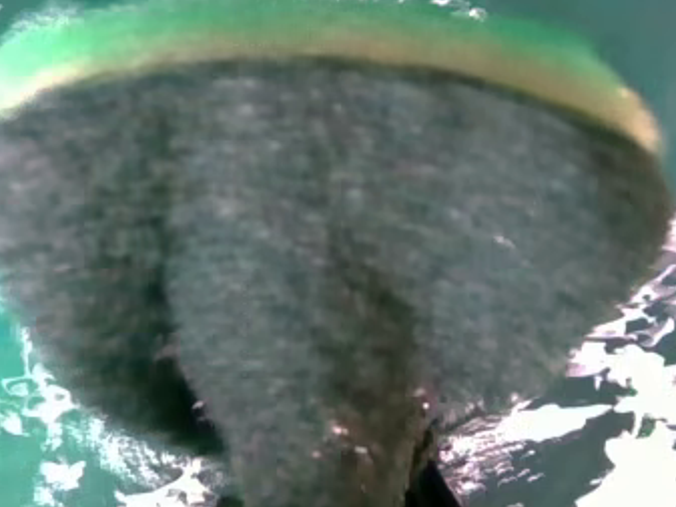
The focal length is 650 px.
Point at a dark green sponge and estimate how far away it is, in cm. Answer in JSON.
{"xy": [315, 201], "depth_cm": 7.0}
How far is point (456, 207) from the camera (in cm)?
7.2
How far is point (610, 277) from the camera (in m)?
0.08
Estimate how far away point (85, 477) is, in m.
0.09
